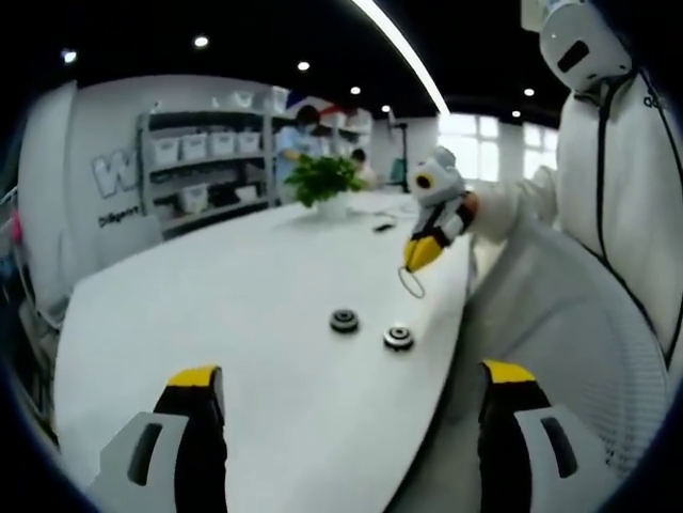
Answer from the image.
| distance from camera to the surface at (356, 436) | 172 mm |
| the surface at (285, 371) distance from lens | 252 mm |
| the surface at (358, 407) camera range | 205 mm |
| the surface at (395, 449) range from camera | 155 mm |
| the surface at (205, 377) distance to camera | 78 mm |
